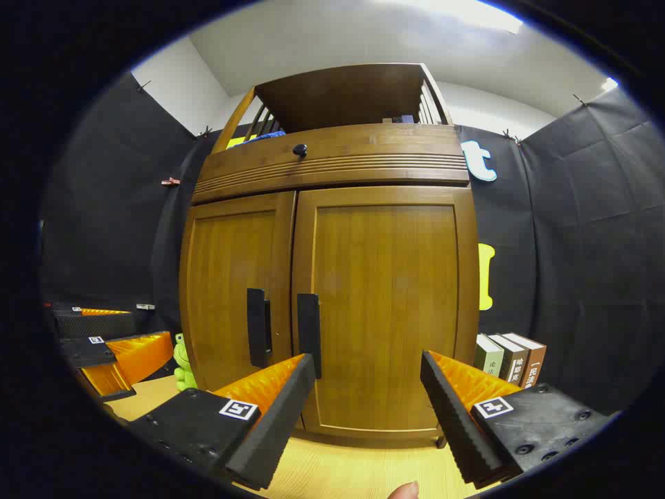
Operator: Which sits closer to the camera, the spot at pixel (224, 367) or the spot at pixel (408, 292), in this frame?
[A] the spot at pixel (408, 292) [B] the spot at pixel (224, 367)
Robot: [A]
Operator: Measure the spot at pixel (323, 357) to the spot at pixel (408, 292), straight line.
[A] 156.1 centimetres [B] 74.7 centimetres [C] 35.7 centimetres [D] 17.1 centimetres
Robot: [D]
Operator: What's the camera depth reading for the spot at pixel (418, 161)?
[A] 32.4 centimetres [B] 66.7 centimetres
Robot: [A]
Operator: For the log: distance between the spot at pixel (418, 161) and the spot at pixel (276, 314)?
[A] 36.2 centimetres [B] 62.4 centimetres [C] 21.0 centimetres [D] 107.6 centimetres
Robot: [A]
